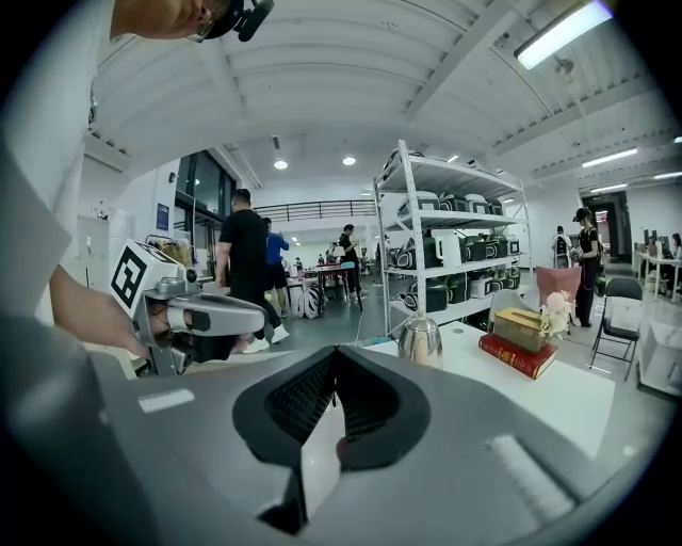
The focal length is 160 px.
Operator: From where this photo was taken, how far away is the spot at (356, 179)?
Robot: I'd estimate 685.0 cm.
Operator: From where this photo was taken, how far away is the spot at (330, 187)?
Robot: I'd estimate 679.5 cm.
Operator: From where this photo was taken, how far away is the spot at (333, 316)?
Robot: I'd estimate 248.9 cm.
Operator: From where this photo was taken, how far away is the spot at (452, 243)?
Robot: I'd estimate 106.2 cm.
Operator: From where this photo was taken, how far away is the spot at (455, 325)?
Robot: I'd estimate 72.0 cm.
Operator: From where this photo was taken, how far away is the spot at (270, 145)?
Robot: I'd estimate 438.2 cm.
